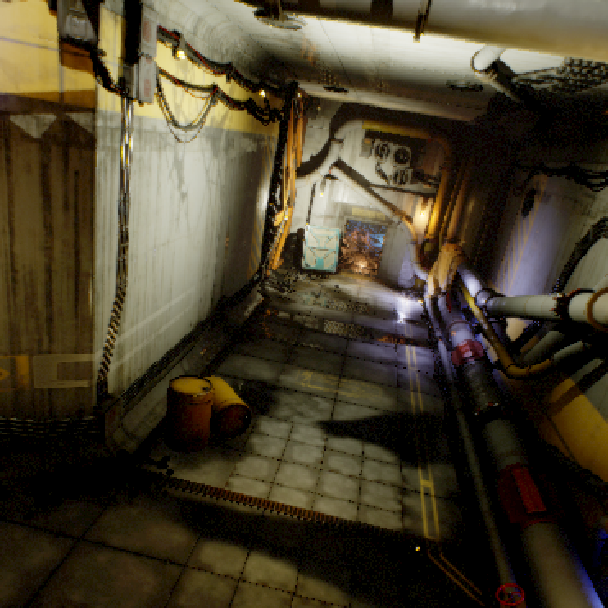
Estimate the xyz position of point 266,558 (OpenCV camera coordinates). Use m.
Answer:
(-0.54, 3.61, 7.02)

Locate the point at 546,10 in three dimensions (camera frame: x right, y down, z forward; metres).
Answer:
(2.23, -2.66, 5.28)

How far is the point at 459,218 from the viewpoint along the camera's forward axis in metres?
22.9

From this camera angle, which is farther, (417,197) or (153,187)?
(417,197)

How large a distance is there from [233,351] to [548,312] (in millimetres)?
7804

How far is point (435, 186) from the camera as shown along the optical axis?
23666 mm

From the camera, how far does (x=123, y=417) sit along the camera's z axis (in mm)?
9174

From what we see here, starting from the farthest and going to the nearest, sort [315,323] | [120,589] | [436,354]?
[315,323] > [436,354] > [120,589]

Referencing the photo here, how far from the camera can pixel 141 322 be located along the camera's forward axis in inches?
366

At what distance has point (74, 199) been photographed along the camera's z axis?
699 cm

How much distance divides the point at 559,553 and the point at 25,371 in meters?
7.98

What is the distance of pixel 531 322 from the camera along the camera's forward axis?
13.4 m

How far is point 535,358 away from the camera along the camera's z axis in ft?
35.6

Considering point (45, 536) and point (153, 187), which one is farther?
point (153, 187)

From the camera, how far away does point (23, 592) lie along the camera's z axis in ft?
19.1

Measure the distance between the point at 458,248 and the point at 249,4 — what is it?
1762 centimetres

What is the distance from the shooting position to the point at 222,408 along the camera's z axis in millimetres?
9488

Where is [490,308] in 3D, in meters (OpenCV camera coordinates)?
(4.64, 0.20, 13.27)

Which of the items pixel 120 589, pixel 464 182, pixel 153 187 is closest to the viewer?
pixel 120 589

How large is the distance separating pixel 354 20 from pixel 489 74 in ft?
15.6

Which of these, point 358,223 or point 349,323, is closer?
point 349,323

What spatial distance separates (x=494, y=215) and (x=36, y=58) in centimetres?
1768

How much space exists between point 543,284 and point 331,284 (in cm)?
1053
